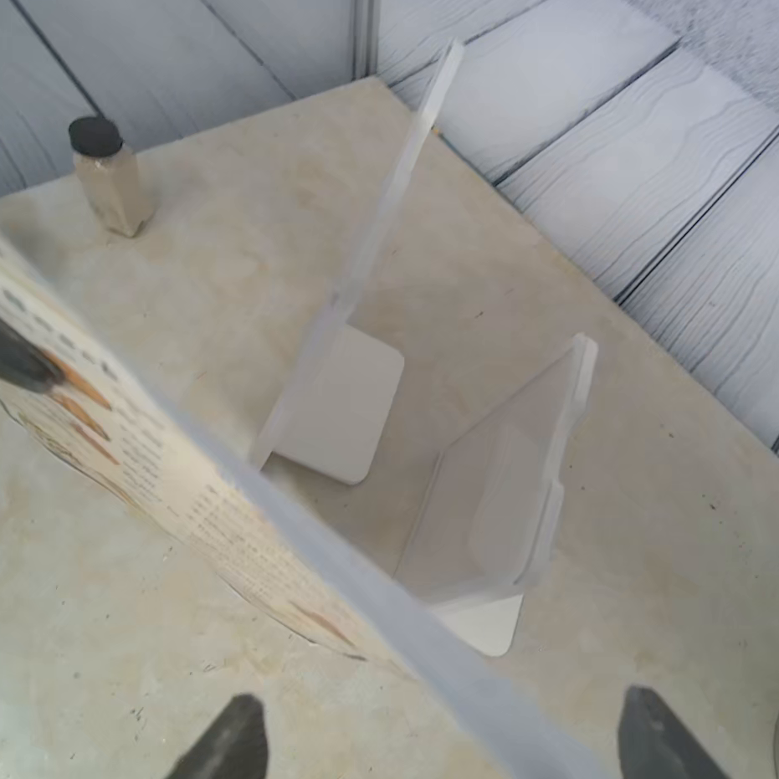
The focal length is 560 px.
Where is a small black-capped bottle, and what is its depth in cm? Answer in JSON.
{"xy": [108, 184], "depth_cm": 53.9}
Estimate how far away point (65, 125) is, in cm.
61.9
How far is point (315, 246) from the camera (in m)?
0.61
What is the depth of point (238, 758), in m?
0.09
